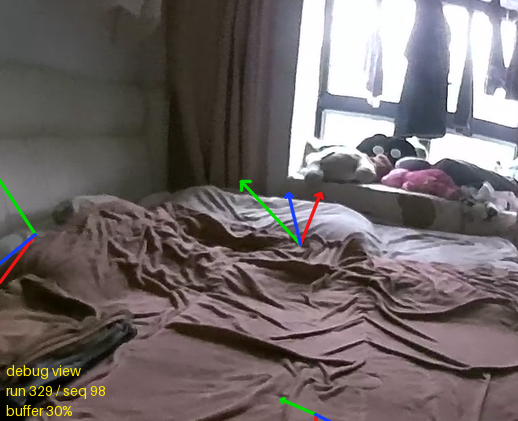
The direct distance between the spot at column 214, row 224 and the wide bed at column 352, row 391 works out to 0.88m.
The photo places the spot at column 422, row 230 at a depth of 1.81m.
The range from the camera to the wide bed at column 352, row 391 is 0.55m.
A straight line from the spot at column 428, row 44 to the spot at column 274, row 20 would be 0.92m long.
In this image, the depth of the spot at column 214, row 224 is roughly 1.36m.
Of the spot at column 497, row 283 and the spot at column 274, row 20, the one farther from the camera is the spot at column 274, row 20.
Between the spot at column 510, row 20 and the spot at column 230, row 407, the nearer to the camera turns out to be the spot at column 230, row 407.
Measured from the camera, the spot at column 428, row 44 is 2.16m away.
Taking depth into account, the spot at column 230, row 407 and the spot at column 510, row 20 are 2.63m apart.
